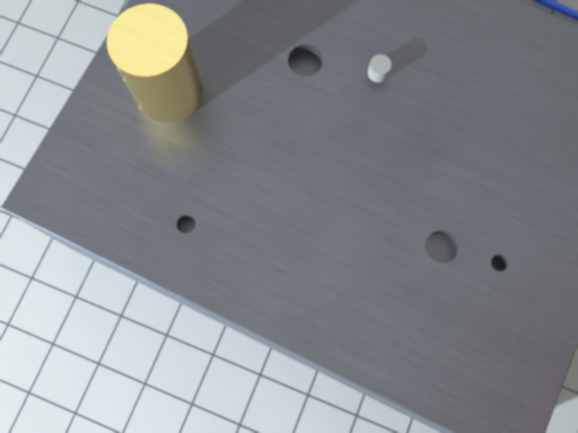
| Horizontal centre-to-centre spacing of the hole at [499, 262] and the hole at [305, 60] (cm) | 10.7 |
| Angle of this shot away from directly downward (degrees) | 14 |
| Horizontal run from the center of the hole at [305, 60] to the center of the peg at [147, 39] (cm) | 5.5 |
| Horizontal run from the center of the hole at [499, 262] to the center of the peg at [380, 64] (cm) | 8.6 |
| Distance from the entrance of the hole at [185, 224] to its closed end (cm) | 0.7 |
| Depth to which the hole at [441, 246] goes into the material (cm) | 0.5 |
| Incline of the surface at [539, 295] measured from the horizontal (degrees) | 0 |
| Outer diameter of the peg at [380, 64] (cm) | 0.8 |
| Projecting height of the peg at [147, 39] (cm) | 3.9 |
